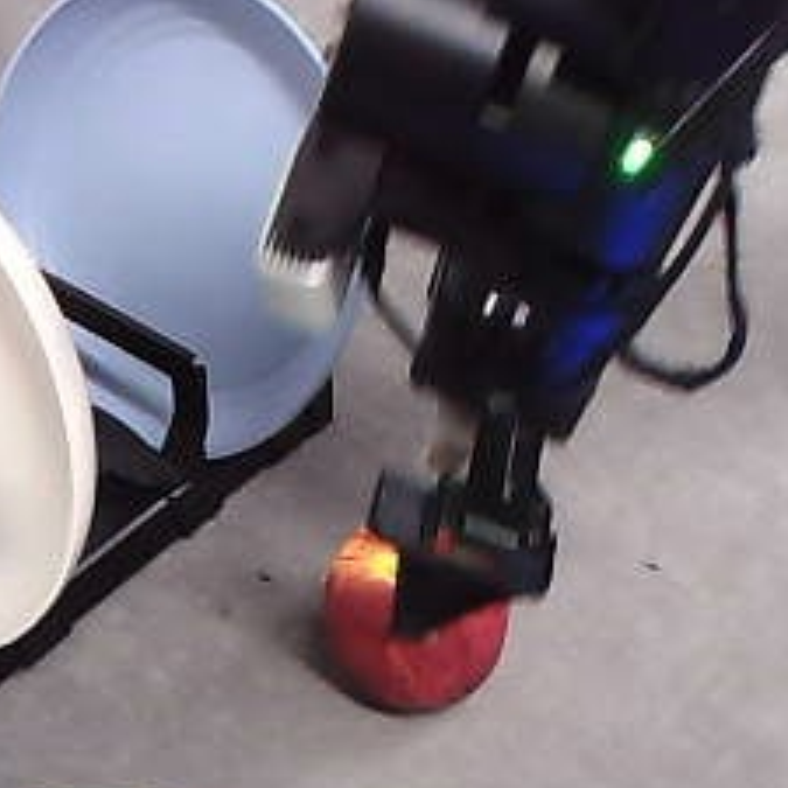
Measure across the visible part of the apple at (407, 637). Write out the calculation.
Real size ≈ 7.0 cm
Opposite edges: (322, 592), (486, 679)
Size in the image = √((486 - 322)² + (679 - 592)²) = 186 px
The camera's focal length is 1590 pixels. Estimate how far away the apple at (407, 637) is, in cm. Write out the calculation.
Distance = focal length × real size / size in the image = 1590 × 7.0 / 186 = 59.8 cm
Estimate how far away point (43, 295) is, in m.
0.512
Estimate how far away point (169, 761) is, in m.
0.602
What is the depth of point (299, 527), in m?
0.681
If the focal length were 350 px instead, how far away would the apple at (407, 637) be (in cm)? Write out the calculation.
Distance = focal length × real size / size in the image = 350 × 7.0 / 186 = 13.2 cm
